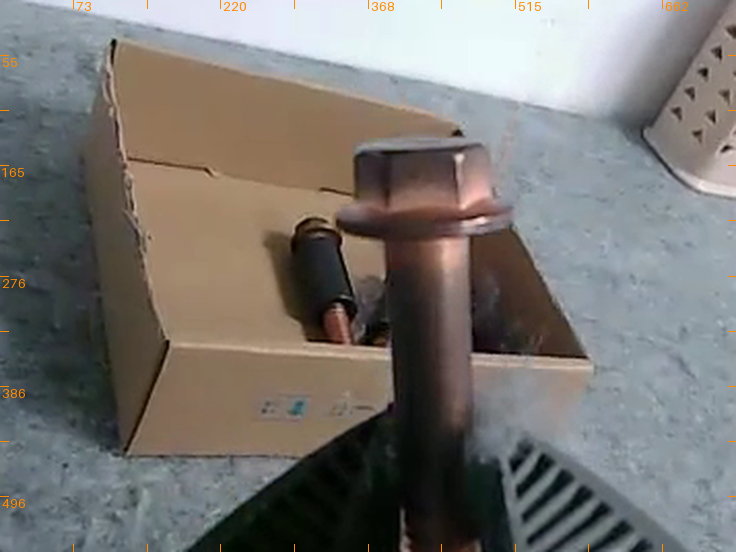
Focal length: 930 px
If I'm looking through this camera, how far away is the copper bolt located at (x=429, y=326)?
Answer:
10.7 cm
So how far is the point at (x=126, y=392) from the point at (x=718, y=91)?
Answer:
47.3 cm
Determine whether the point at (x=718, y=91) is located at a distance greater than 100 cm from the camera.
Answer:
no
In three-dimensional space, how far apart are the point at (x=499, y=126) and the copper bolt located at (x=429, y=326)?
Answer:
48.1 cm
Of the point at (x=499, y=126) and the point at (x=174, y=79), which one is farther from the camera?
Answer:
the point at (x=499, y=126)
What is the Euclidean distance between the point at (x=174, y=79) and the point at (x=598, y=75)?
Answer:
34.6 cm
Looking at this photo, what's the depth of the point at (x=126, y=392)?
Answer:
28.4 cm
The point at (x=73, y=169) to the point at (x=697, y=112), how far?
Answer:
42.4 cm
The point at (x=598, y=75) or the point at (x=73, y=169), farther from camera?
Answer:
the point at (x=598, y=75)
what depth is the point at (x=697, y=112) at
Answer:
62.1 cm
